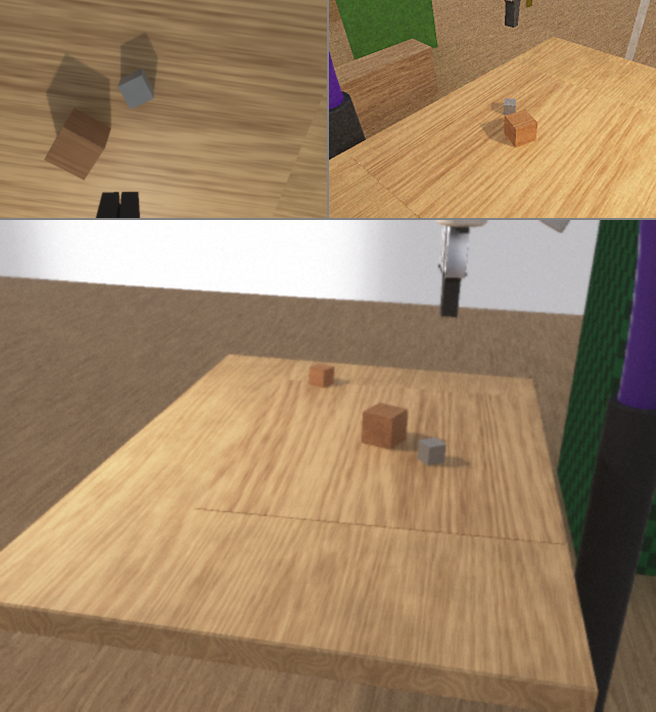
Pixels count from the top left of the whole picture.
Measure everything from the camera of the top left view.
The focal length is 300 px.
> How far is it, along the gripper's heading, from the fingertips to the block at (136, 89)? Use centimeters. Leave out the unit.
15.7
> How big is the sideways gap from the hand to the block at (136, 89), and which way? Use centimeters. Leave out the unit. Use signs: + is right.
0.4
